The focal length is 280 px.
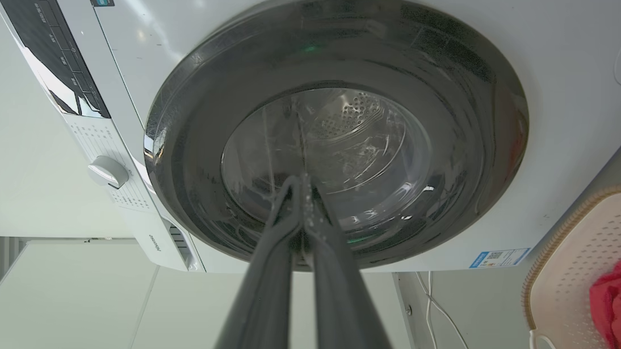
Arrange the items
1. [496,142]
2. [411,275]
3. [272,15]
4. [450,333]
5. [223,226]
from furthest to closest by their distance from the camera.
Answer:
[411,275] → [450,333] → [223,226] → [496,142] → [272,15]

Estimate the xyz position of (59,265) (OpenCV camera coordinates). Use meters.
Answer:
(-1.123, 0.412, 1.193)

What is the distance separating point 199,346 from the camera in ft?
3.464

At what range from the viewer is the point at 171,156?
33.9cm

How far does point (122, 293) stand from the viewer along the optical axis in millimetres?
1143

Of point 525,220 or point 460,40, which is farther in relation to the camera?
point 525,220

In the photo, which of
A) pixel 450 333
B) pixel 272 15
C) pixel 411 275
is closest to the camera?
pixel 272 15

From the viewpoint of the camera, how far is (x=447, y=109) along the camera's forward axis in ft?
1.063

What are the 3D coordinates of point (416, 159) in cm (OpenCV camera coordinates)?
(15.5, -2.4, 42.2)

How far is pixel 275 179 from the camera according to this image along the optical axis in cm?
46.6

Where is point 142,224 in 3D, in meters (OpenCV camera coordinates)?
(-0.316, 0.093, 0.516)

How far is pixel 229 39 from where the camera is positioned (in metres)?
0.239

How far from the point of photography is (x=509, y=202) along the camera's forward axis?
50.7 centimetres

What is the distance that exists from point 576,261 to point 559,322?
0.109m

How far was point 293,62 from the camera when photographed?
0.269 meters

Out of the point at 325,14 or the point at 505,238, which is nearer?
the point at 325,14

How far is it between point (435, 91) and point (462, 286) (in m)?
0.902

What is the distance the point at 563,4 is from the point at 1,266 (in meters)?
2.051

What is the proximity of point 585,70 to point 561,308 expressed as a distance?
1.262 feet

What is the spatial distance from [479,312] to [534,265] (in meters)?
0.529

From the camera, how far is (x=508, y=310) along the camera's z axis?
753mm

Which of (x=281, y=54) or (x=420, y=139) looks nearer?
(x=281, y=54)

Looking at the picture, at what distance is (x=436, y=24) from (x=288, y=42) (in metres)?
0.129
